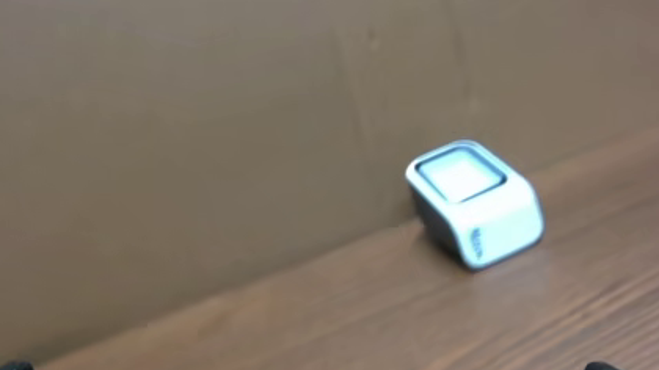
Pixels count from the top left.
Roughly how far is pixel column 214, row 104 from pixel column 309, row 3 in the actual scene? Tell me briefly.
Roughly 0.156 m.
Estimate depth: pixel column 214, row 104. Tell me briefly.
0.588 m.
Check the photo: how much farther is pixel column 377, row 113 than pixel column 488, row 289? Tell me briefly.
Pixel column 377, row 113 sits 0.155 m further back.
Depth to pixel column 264, row 19, please. Tell me briefly.
About 0.574 m.
Do you think pixel column 96, row 226 or pixel column 538, row 223 is closer to the camera? Tell me briefly.
The nearer one is pixel column 538, row 223.
